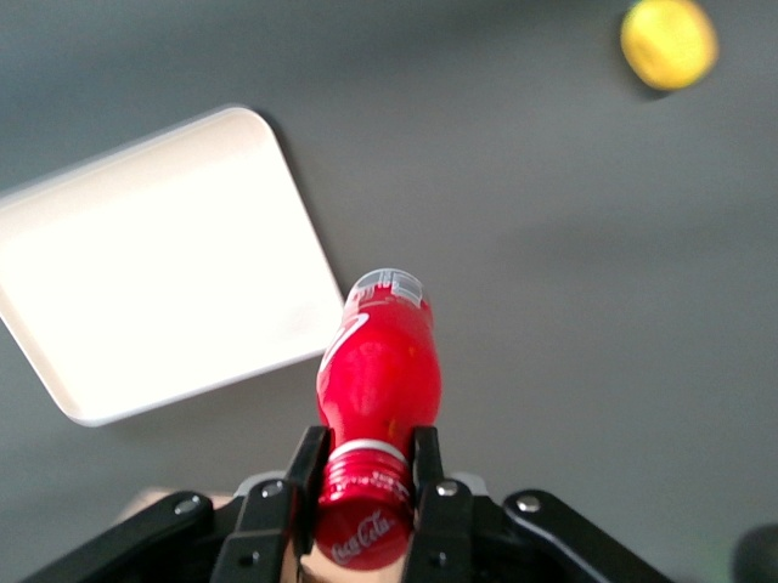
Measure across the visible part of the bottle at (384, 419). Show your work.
Physical size ≈ 3.8 cm
Edges: (321, 419), (434, 420)
Size in pixels = √((434 − 321)² + (420 − 419)²) = 113 px
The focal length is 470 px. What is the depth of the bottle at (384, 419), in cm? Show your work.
Distance = focal length × physical size ÷ size in pixels = 470 × 3.8 ÷ 113 = 15.8 cm
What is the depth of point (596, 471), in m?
0.551
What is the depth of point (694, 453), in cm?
53.8
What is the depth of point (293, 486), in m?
0.114
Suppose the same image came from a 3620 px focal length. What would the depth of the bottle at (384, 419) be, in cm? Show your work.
Distance = focal length × physical size ÷ size in pixels = 3620 × 3.8 ÷ 113 = 121.7 cm
